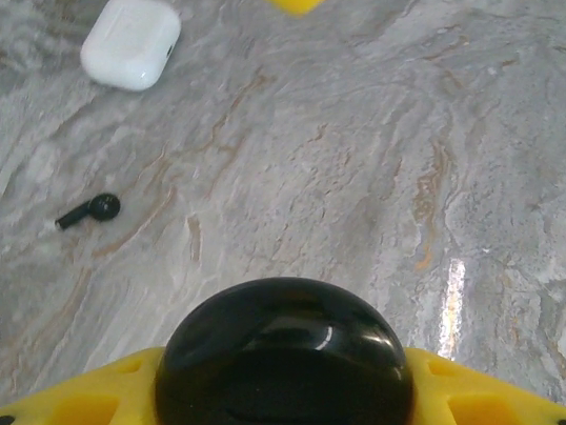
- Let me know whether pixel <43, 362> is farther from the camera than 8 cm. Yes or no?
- Yes
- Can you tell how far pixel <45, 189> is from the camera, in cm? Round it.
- 21 cm
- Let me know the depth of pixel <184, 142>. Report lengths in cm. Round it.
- 22 cm
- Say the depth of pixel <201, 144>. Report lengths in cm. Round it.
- 22 cm
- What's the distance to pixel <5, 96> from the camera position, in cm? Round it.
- 23 cm
